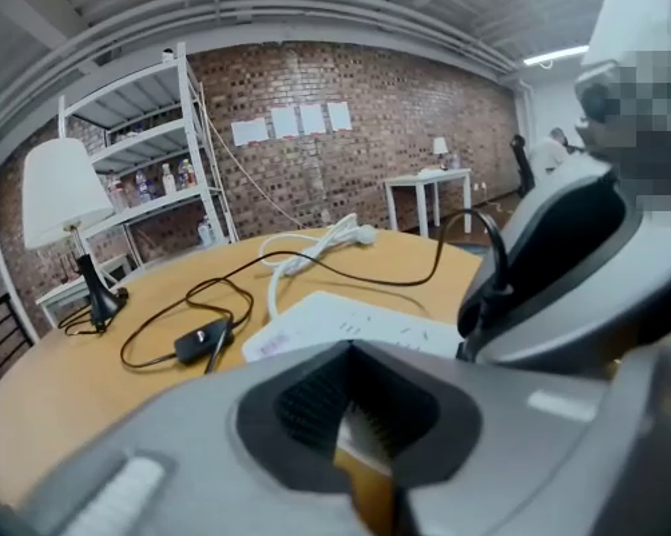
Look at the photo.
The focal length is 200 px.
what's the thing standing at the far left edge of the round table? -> it's a table lamp with a white shade and a dark base.
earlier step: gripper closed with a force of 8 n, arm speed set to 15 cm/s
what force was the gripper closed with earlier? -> the gripper was closed with a force of 8 n.
Report the depth value at the power strip at (348, 321). Report lengths in inches. Answer in JSON. -> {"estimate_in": 5.6}
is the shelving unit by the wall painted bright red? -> no, the shelving unit is white or light grey, not red.
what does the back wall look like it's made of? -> brick
